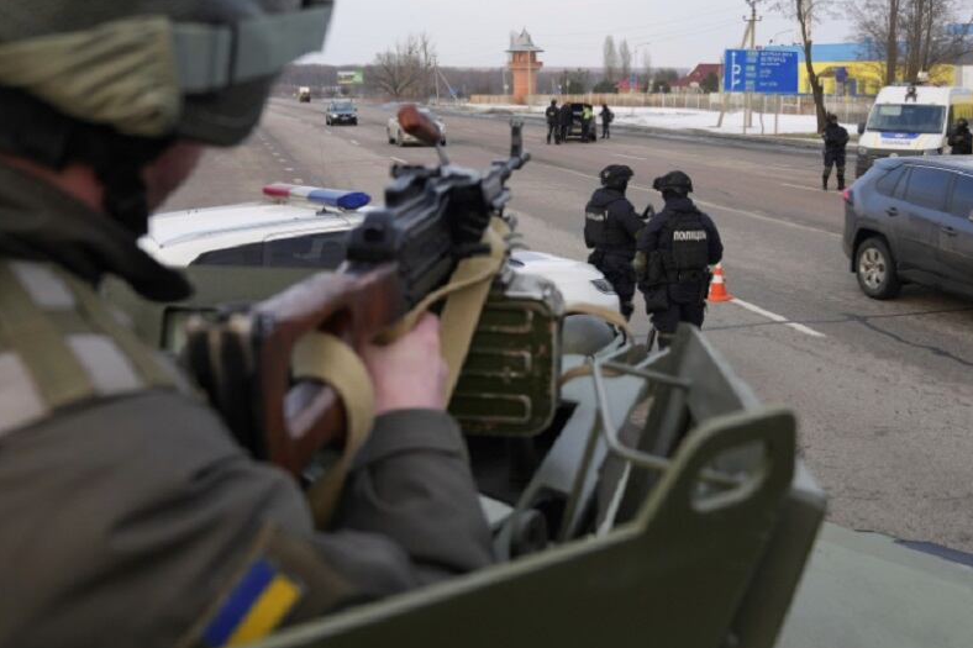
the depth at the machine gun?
Roughly 1.25 metres from the viewpoint.
